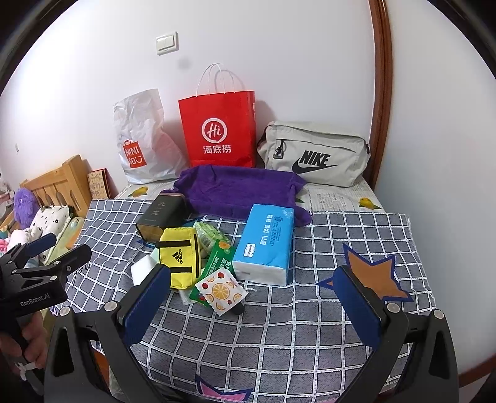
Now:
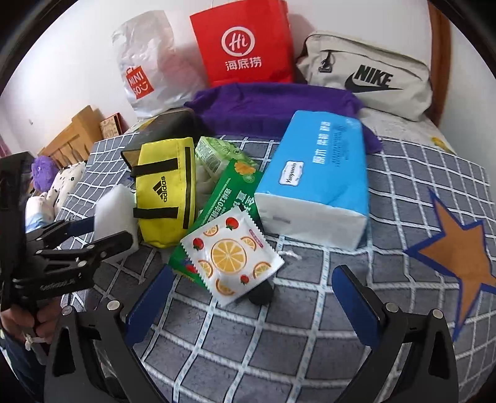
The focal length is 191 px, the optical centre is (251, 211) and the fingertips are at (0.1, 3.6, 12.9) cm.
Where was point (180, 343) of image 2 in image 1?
[197, 340]
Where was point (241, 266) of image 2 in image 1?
[227, 296]
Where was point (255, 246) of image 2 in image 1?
[233, 286]
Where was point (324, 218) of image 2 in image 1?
[266, 271]
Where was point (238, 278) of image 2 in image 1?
[226, 301]
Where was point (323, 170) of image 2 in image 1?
[265, 248]
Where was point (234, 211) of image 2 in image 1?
[221, 269]
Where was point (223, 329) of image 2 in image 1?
[220, 329]
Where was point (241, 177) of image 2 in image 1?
[223, 250]
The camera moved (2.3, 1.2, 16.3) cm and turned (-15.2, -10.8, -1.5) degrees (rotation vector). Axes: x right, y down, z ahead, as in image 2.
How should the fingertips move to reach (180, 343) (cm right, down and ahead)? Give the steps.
In image 1: (197, 340)
Lens distortion: too large to triangulate
Depth ≈ 12.5 cm
Right of the camera ≈ -6.0 cm
Down from the camera ≈ 11.2 cm
Offset = (right, down, depth) − fingertips = (-6.0, 11.2, 12.5) − (0.1, 3.6, 12.9) = (-6.1, 7.6, -0.4) cm
If I closed now, would that point be between the fingertips? no
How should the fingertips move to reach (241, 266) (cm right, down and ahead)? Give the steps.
In image 1: (227, 296)
Lens distortion: too large to triangulate
Depth ≈ 14.4 cm
Right of the camera ≈ -0.8 cm
Down from the camera ≈ 4.3 cm
Offset = (right, down, depth) − fingertips = (-0.8, 4.3, 14.4) − (0.1, 3.6, 12.9) = (-0.9, 0.7, 1.5) cm
If I closed now, would that point be between the fingertips? maybe
